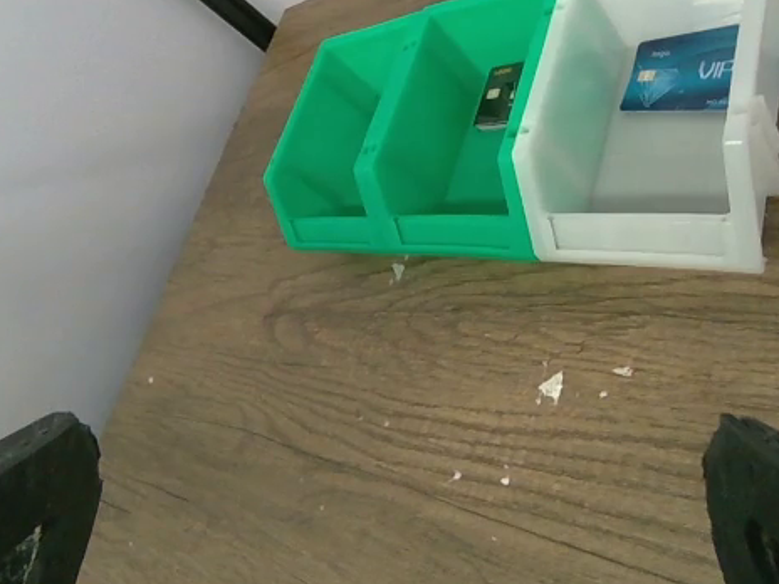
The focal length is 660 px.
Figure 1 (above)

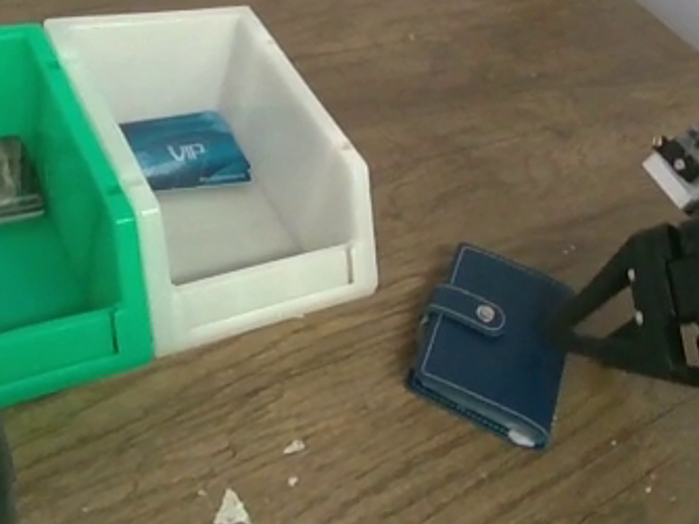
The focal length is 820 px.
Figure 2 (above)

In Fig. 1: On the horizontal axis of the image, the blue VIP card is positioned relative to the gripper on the right.
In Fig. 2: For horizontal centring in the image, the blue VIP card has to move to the right.
